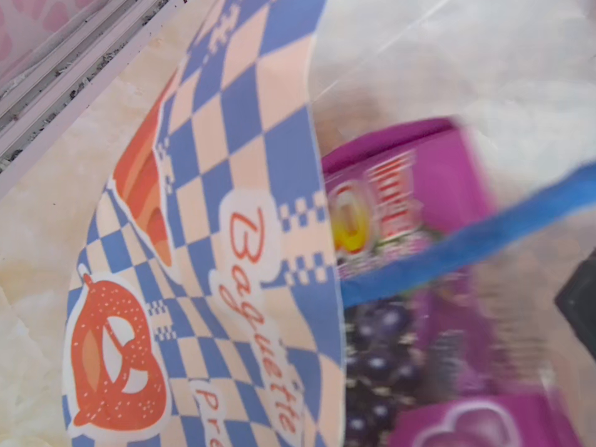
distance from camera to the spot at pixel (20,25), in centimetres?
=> 38.4
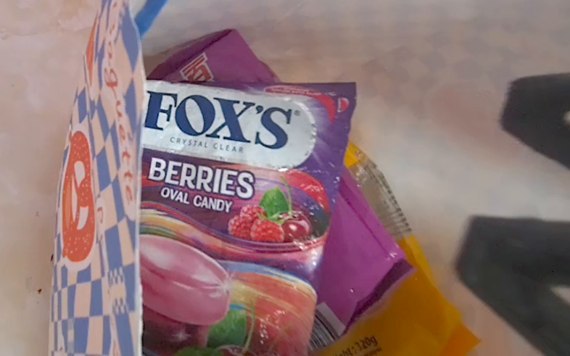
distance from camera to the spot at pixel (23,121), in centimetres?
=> 32.5
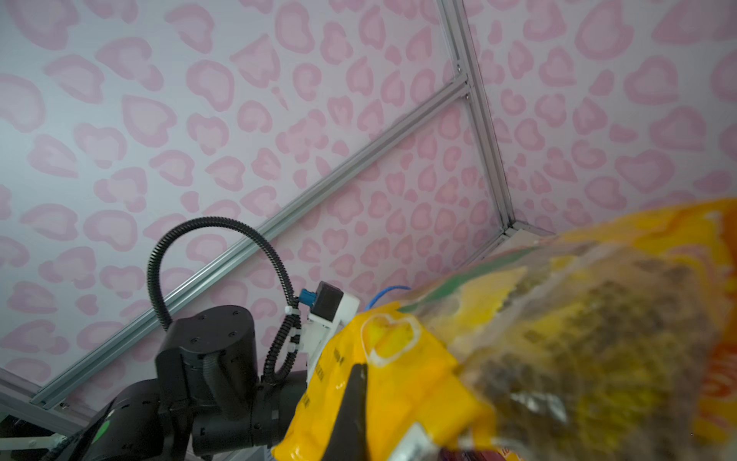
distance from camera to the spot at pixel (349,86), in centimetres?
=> 51.5
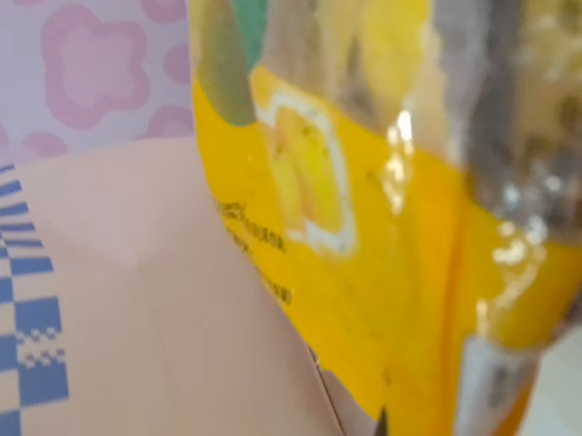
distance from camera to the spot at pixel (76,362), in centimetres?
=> 19.7
